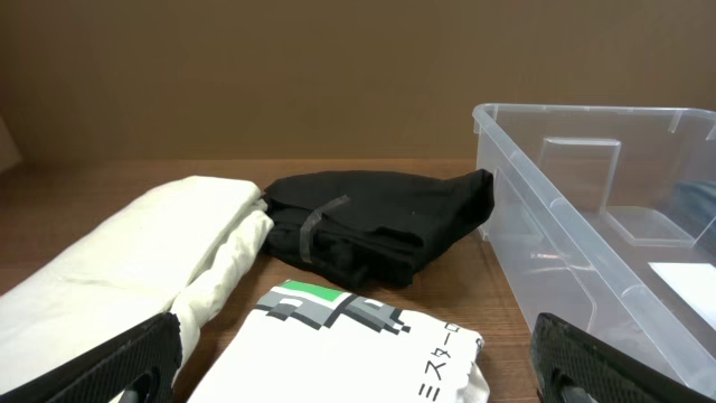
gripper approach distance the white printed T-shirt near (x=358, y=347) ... 11.3 cm
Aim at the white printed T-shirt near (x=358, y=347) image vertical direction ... Down
